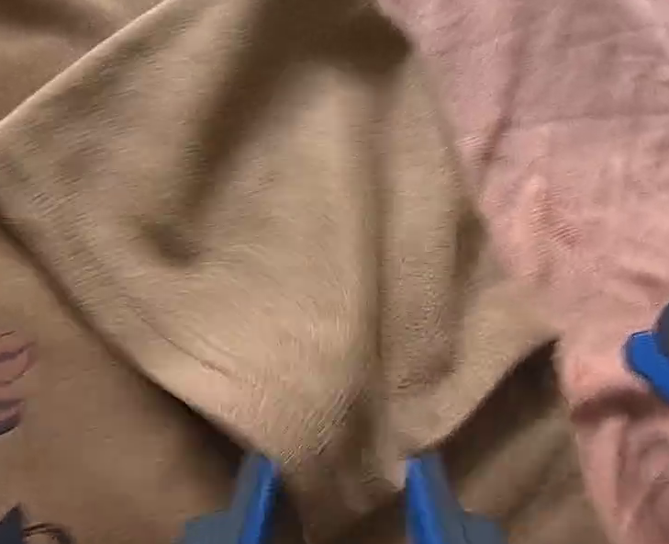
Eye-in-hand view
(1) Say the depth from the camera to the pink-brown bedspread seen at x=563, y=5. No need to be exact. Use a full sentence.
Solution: The range from the camera to the pink-brown bedspread seen at x=563, y=5 is 28 cm.
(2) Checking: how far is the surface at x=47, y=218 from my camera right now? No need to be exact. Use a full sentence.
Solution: Along the camera's viewing axis, the surface at x=47, y=218 is 15 cm out.
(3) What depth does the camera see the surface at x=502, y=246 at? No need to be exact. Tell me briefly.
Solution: The surface at x=502, y=246 is at a depth of 22 cm.
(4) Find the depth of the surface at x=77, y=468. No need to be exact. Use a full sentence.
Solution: From the lens, the surface at x=77, y=468 is about 14 cm away.
